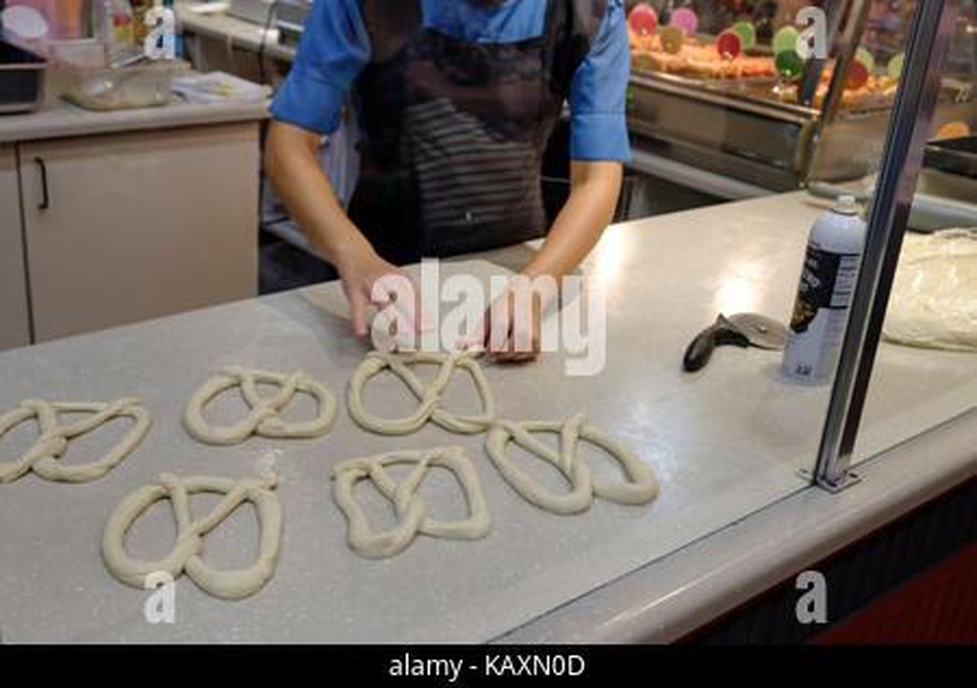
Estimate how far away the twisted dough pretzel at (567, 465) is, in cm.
93.7
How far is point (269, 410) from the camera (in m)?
0.99
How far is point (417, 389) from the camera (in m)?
1.05
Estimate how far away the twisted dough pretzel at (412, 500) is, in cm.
86.0
